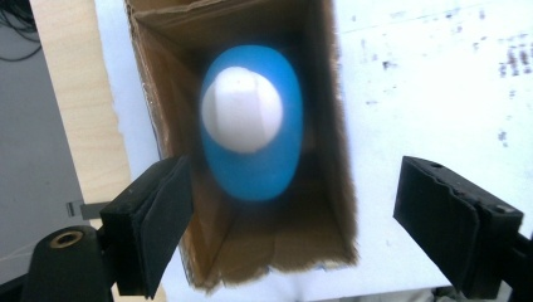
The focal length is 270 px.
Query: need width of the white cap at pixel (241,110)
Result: Somewhere near 0.032 meters.
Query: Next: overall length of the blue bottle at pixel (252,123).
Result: It comes to about 0.079 meters.
